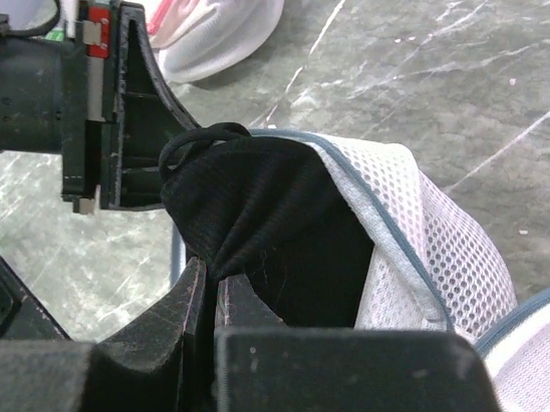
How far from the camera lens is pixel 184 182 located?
13.8 cm

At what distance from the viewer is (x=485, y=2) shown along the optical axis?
342mm

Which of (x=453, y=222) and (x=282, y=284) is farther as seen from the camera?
(x=453, y=222)

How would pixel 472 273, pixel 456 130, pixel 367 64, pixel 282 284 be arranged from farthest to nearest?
1. pixel 367 64
2. pixel 456 130
3. pixel 472 273
4. pixel 282 284

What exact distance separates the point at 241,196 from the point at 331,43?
0.944 feet

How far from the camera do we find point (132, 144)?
0.225m

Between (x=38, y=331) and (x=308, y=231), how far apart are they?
0.360 metres

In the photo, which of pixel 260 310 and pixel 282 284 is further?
pixel 282 284

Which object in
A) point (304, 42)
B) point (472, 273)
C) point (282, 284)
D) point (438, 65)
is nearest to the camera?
point (282, 284)

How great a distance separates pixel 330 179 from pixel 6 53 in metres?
0.153

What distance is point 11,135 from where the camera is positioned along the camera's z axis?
0.194 m

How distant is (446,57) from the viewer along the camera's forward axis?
0.337m

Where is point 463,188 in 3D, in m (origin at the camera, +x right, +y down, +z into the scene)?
(0.122, -0.011, 0.295)

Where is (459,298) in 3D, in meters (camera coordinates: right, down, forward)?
(0.067, 0.034, 0.166)

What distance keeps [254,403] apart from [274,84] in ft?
1.263

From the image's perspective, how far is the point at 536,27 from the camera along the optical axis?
0.319 metres

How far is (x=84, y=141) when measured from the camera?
0.195 meters

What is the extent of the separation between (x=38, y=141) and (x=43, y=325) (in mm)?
270

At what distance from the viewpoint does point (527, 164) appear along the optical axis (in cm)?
28.6

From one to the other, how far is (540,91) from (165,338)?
311 mm

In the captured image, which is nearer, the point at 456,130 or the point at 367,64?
the point at 456,130

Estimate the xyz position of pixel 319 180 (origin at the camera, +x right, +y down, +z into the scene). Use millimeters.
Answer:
(15, -9, 153)

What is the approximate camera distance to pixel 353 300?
0.508 ft
